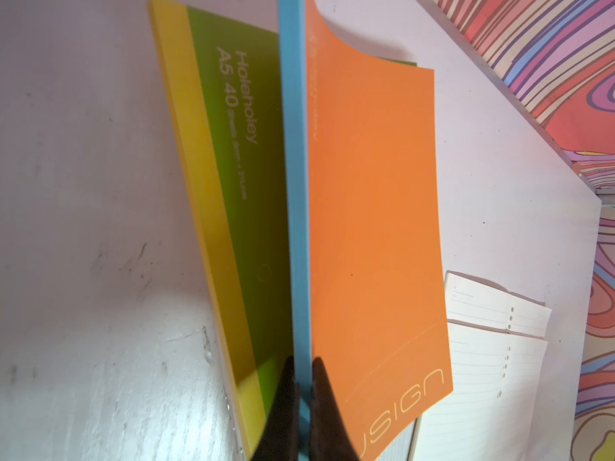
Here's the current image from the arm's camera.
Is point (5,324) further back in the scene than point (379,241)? no
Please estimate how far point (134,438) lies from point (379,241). 14.5 cm
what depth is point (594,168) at 50.8 cm
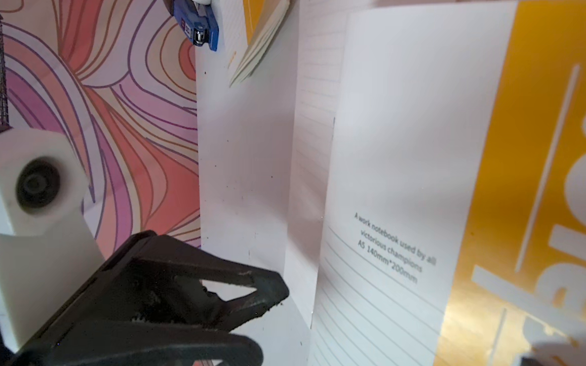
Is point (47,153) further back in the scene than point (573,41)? yes
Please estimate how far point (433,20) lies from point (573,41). 4.8 cm
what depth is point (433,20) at 11.3 cm
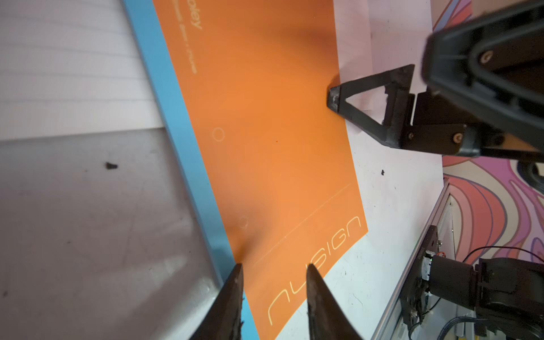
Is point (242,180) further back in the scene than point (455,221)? no
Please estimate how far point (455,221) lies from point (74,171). 77.1 cm
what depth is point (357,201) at 20.0 cm
